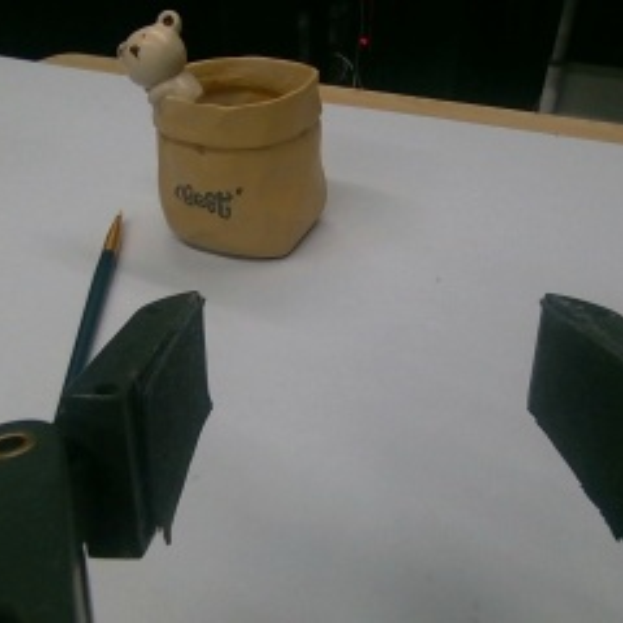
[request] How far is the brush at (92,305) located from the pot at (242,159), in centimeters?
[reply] around 9.3 centimeters
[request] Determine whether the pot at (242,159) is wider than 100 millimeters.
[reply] no
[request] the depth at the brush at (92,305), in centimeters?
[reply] around 25.2 centimeters
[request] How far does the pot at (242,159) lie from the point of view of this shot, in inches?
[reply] around 9.6 inches
